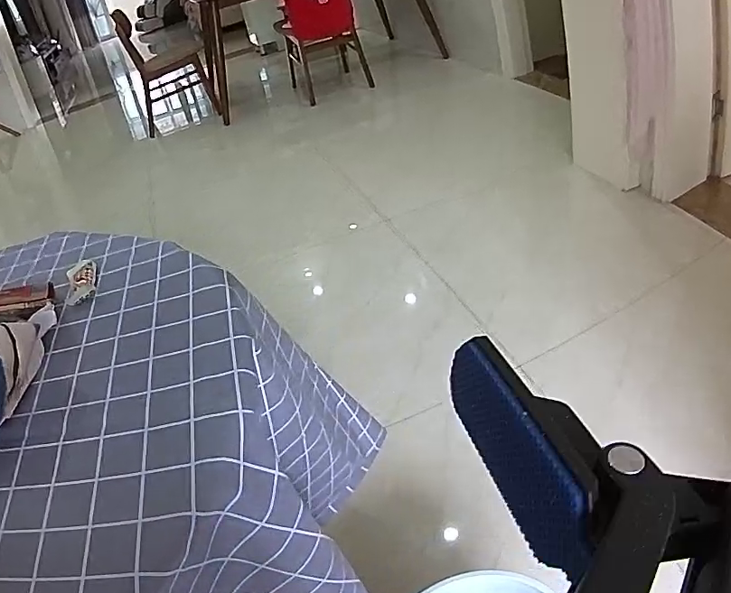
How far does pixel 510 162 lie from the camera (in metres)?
2.084

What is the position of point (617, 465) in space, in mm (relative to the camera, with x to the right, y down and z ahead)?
(43, 29, 84)

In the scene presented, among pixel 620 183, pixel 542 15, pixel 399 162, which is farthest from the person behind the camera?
pixel 542 15

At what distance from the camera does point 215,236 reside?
6.579ft

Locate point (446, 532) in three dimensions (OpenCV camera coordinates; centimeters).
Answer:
(17.2, 44.8, 98.9)

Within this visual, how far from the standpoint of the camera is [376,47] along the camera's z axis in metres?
3.820

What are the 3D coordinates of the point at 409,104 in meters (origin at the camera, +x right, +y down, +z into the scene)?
(0.250, -0.964, 2.741)

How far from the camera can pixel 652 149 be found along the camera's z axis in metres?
1.615

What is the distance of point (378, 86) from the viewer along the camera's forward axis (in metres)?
3.074

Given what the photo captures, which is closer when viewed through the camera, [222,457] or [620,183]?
[222,457]

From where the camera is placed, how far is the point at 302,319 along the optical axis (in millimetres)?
1561

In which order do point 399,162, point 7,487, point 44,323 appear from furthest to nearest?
1. point 399,162
2. point 44,323
3. point 7,487

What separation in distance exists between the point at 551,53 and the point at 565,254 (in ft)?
5.883

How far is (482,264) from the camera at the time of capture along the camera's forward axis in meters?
1.625

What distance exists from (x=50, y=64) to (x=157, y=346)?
5169 millimetres

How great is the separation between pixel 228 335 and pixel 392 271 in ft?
4.128

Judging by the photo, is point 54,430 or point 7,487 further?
point 54,430

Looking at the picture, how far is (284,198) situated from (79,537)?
1.954 meters

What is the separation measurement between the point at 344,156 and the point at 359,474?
1.854 metres

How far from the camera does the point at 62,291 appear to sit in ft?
1.681

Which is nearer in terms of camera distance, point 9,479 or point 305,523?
point 9,479

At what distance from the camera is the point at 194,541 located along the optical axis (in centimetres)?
30.0

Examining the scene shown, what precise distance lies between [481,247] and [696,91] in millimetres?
880
